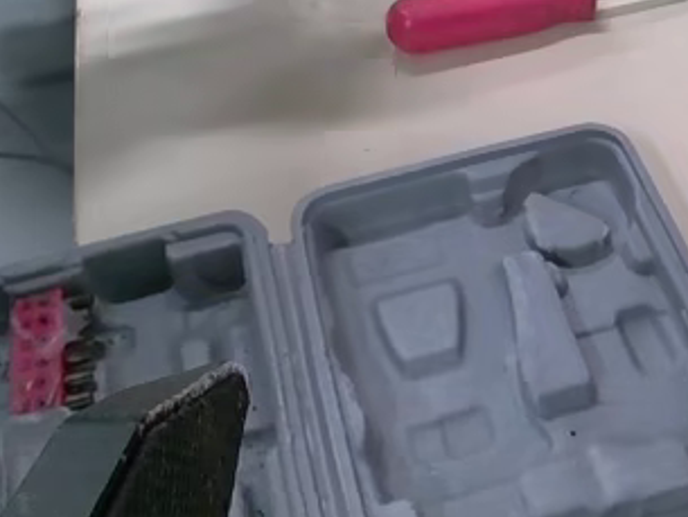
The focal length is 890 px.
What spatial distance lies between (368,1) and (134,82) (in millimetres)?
105

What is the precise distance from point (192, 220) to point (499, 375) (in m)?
0.116

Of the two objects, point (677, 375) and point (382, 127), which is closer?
point (677, 375)

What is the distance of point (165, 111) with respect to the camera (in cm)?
37.2

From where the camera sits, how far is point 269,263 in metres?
0.293

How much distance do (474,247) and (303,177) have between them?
7.5 centimetres

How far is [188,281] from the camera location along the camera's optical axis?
1.005 feet

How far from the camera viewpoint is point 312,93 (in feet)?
1.195

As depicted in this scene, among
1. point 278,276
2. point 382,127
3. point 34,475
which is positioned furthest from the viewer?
point 382,127

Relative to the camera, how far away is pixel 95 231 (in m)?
0.337

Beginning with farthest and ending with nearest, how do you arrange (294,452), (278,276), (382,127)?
(382,127) → (278,276) → (294,452)

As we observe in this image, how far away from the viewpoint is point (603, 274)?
28.2 centimetres

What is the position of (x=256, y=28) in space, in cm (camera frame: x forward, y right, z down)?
(39.3, -3.6, -9.8)

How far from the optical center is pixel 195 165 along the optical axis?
0.351 m

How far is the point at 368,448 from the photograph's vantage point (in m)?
0.253

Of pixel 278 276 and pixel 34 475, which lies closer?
pixel 34 475

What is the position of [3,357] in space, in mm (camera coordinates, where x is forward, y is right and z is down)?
(305, -110, 33)

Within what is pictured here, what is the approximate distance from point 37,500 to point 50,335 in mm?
233

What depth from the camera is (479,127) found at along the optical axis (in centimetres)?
33.9

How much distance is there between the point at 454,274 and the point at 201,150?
11.8cm

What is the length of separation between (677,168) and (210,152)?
176mm

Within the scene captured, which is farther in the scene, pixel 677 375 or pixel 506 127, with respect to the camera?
pixel 506 127

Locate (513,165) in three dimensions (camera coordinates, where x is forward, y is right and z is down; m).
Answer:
(0.308, 0.059, -0.032)
